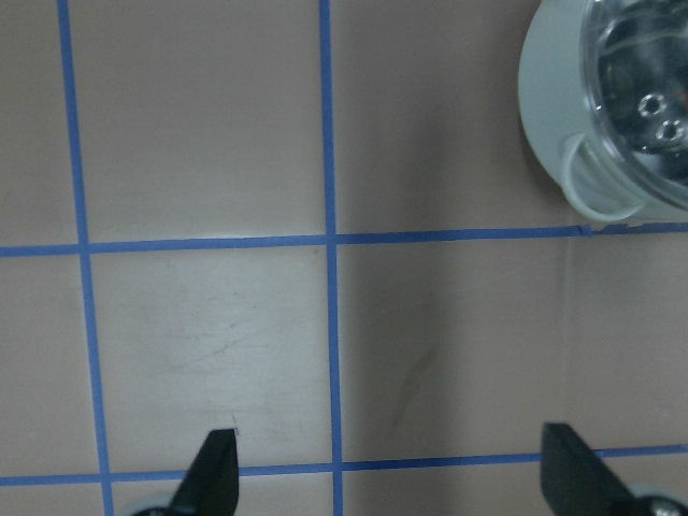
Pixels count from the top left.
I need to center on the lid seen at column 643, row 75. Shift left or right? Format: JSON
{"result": "right"}
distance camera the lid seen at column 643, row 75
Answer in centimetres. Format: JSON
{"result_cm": 40.6}
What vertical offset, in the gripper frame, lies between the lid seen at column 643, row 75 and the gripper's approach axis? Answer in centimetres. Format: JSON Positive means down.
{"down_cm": -18.1}
